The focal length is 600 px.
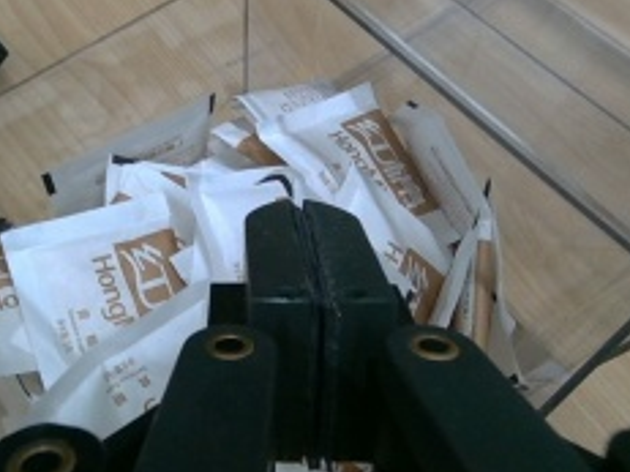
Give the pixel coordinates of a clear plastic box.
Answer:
(546, 115)

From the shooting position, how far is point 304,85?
215 millimetres

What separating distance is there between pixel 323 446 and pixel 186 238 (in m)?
0.104

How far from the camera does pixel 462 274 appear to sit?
17.1cm

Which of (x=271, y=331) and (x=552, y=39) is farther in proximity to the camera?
(x=552, y=39)

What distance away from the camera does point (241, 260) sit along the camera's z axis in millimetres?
171

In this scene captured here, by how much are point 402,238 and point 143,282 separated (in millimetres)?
79

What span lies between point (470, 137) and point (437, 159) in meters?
0.020

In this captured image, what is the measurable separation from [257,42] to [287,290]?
0.472 ft

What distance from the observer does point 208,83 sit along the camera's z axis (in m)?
0.207

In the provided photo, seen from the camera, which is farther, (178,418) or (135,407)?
(135,407)

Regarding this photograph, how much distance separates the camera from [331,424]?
0.273 feet

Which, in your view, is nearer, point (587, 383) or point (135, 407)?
point (135, 407)

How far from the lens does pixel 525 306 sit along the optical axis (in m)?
0.244

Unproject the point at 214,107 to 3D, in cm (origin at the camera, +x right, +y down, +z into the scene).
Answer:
(-3.8, -4.8, 21.5)

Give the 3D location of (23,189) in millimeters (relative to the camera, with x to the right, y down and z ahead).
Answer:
(-94, -15, 180)

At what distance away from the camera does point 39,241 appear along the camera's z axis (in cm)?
16.0

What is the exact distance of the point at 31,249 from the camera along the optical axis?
0.159m
